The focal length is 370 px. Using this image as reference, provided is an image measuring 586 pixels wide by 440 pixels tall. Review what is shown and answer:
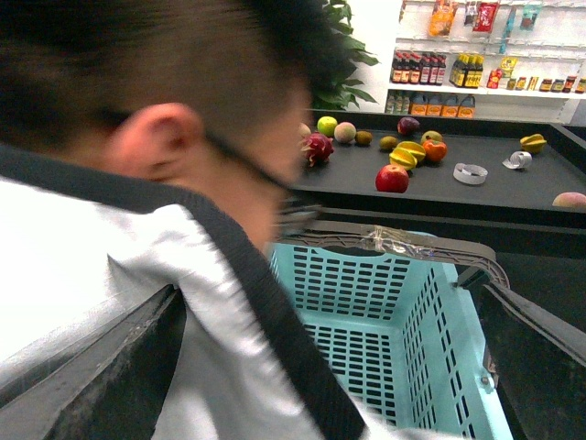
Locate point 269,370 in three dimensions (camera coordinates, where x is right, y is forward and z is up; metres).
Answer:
(-0.006, 0.084, -0.035)

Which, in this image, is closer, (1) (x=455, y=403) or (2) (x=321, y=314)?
(1) (x=455, y=403)

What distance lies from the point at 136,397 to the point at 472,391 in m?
0.394

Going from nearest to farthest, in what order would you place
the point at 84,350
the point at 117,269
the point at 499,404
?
the point at 84,350
the point at 117,269
the point at 499,404

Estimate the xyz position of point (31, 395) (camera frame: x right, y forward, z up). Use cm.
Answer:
(-4.3, 5.8, -2.9)

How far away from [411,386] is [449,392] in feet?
0.428

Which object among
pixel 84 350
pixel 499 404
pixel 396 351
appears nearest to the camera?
pixel 84 350

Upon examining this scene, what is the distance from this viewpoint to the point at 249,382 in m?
0.087

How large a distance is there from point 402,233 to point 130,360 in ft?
1.077

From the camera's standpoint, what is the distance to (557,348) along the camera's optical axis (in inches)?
2.86

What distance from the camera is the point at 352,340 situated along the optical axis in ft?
2.099

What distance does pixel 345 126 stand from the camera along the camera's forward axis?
4.616 feet

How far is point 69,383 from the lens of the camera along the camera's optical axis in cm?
6.0

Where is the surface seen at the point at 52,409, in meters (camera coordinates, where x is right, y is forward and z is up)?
(-0.038, 0.055, -0.030)

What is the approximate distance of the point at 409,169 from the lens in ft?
3.983

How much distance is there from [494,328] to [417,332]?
0.516m

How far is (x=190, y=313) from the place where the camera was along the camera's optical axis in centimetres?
9.0

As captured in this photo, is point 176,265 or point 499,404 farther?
point 499,404

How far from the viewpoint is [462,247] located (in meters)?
0.366

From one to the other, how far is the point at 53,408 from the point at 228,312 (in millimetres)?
37

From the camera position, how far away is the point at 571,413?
6.9cm

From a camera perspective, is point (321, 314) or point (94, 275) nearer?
point (94, 275)

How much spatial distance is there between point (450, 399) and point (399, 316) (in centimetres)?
23.6
